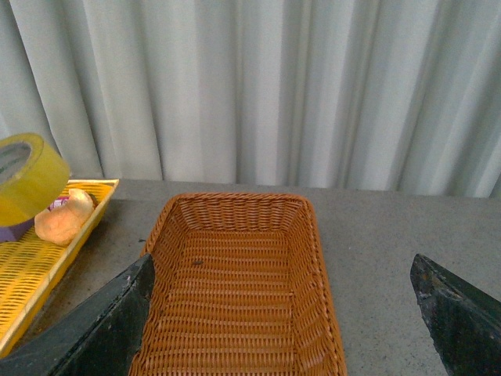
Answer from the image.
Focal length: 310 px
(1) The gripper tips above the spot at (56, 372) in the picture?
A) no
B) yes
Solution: B
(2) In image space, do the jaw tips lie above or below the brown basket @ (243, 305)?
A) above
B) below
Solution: A
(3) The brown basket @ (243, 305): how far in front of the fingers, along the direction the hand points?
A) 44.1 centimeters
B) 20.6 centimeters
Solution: B
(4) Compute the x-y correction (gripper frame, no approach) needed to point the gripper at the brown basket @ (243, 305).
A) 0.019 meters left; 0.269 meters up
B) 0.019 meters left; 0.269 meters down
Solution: B
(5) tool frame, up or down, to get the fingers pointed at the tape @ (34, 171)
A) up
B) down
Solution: B
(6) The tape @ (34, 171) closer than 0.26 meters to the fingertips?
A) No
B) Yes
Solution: A
